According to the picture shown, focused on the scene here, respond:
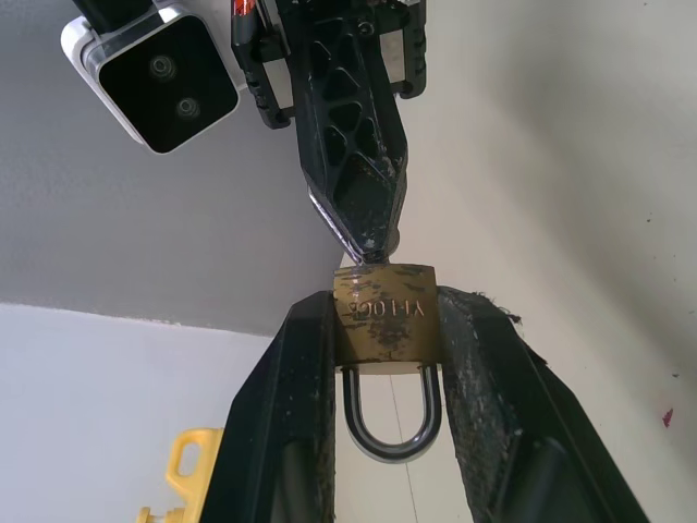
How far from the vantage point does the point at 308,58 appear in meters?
0.122

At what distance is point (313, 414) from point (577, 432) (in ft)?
0.124

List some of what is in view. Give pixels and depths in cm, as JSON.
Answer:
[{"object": "brass padlock", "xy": [387, 314], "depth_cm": 9.3}]

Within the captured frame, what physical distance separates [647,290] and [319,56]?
0.469ft

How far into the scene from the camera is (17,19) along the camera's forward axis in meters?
0.496

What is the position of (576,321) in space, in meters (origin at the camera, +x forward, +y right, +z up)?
(0.190, 0.102, -0.026)

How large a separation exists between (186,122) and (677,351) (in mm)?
192

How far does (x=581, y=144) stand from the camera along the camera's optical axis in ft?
0.673

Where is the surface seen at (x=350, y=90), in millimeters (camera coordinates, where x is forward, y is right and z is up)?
(117, 0, 47)

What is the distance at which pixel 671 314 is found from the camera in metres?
0.147

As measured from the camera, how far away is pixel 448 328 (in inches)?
3.51

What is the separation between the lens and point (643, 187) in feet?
0.546

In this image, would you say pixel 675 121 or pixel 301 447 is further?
pixel 675 121

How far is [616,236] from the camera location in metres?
0.176

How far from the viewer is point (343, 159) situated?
11.1 centimetres

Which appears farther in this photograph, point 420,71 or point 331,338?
point 420,71

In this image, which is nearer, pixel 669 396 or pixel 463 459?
pixel 463 459
